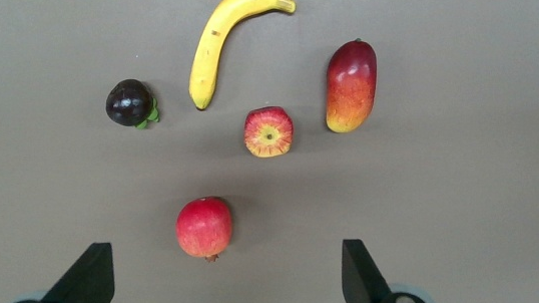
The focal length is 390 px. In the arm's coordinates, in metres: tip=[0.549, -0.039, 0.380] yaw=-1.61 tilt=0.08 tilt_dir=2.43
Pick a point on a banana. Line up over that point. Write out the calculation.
Banana: at (220, 38)
Spot straight below the gripper: (259, 112)
Gap right in the image ≈ -0.050 m
Gap up in the image ≈ 0.094 m
Image right, in the arm's axes = (cos(yaw), sin(yaw)) = (cos(-1.61), sin(-1.61)) = (-0.039, -0.999)
Image up, in the arm's axes = (-sin(yaw), cos(yaw)) = (0.999, -0.039)
Move = gap right * image right + gap up * image up = -0.050 * (-0.039, -0.999) + 0.094 * (0.999, -0.039) = (0.096, 0.046) m
Goal = tip + move = (0.549, -0.039) + (0.096, 0.046) = (0.645, 0.007) m
Length of the move = sqrt(0.096^2 + 0.046^2) = 0.106 m
Lined up before moving (within 0.02 m)? 0.106 >= 0.02, so no
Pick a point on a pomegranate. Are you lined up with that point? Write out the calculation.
Pomegranate: at (204, 225)
Spot straight below the gripper: (259, 112)
Gap right in the image ≈ -0.074 m
Gap up in the image ≈ -0.148 m
Image right, in the arm's axes = (cos(yaw), sin(yaw)) = (cos(-1.61), sin(-1.61)) = (-0.039, -0.999)
Image up, in the arm's axes = (-sin(yaw), cos(yaw)) = (0.999, -0.039)
Move = gap right * image right + gap up * image up = -0.074 * (-0.039, -0.999) + (-0.148) * (0.999, -0.039) = (-0.145, 0.080) m
Goal = tip + move = (0.549, -0.039) + (-0.145, 0.080) = (0.404, 0.041) m
Length of the move = sqrt((-0.145)^2 + 0.080^2) = 0.166 m
Lined up (within 0.02 m)? 0.166 >= 0.02, so no
